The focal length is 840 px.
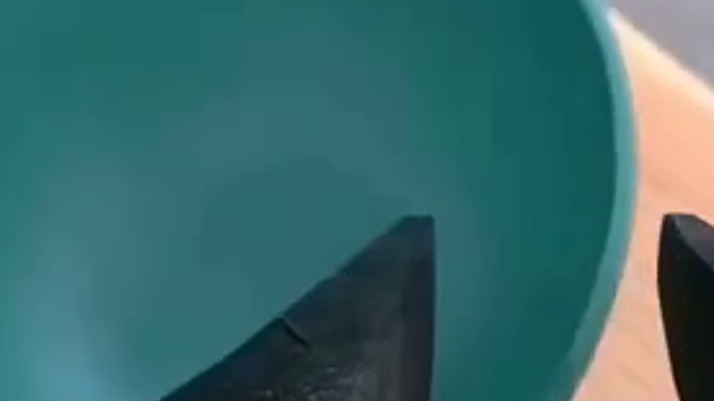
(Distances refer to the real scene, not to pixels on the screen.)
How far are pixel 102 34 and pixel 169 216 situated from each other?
4.2 centimetres

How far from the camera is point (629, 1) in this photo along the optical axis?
1.335 m

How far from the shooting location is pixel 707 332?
87 mm

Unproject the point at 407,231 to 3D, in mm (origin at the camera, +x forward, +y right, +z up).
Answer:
(99, 6, -4)

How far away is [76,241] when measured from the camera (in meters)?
0.191

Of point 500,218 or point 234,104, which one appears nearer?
point 500,218

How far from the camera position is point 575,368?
11.8 centimetres

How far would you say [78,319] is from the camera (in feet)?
0.616

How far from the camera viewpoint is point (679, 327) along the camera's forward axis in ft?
0.312

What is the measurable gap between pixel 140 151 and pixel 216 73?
0.024 metres

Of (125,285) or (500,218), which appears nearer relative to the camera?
(500,218)

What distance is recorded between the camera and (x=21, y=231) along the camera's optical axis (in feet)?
0.611

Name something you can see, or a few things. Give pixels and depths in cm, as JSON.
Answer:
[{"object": "green bowl", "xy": [156, 122], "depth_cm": 19.5}]

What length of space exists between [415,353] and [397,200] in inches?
3.94

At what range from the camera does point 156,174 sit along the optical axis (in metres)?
0.197

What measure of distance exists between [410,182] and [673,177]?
0.060 metres

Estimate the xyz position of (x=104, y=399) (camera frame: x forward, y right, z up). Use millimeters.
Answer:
(184, -50, -40)

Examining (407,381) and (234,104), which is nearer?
(407,381)
